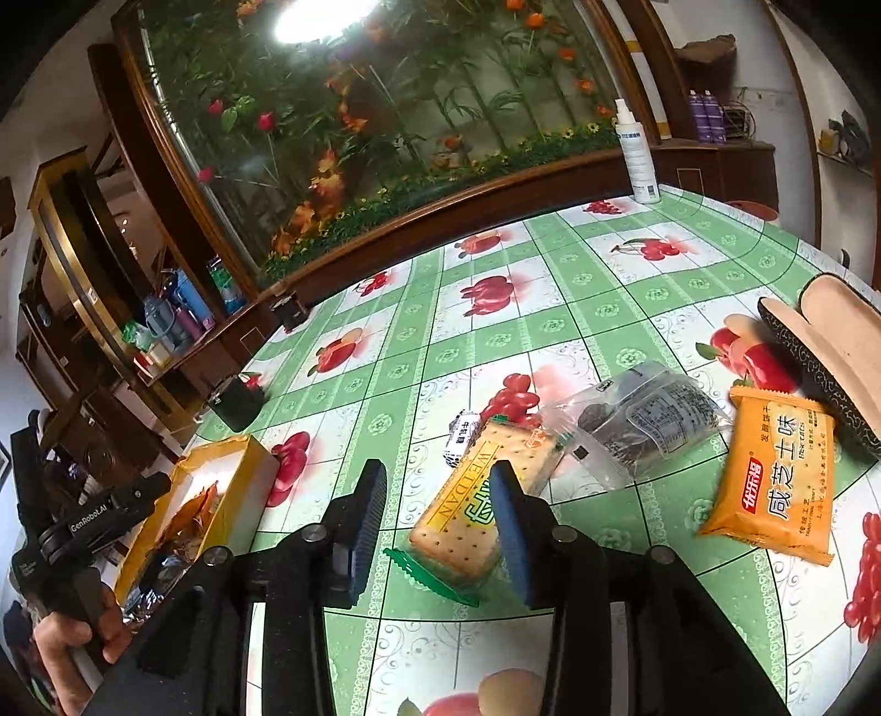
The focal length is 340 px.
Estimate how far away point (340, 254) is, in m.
1.216
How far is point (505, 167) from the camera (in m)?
1.032
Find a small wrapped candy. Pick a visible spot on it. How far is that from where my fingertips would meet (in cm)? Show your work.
Where the fingertips would meet: at (437, 473), depth ≈ 12.9 cm
Small wrapped candy: at (461, 435), depth ≈ 20.2 cm
Ahead = object depth - fingertip depth = 20.2 - 12.9 = 7.3 cm
Right of the fingertips ≈ 1.5 cm
Down from the fingertips ≈ -0.3 cm
Total distance = √(ahead² + right² + down²) = √(7.3² + 1.5² + (-0.3)²) = 7.5 cm
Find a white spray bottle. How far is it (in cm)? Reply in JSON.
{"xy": [636, 153], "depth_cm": 35.6}
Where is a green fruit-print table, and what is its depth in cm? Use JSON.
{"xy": [578, 308], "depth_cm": 28.5}
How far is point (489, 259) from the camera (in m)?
0.451
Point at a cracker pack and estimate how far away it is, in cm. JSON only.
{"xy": [479, 513], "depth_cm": 16.0}
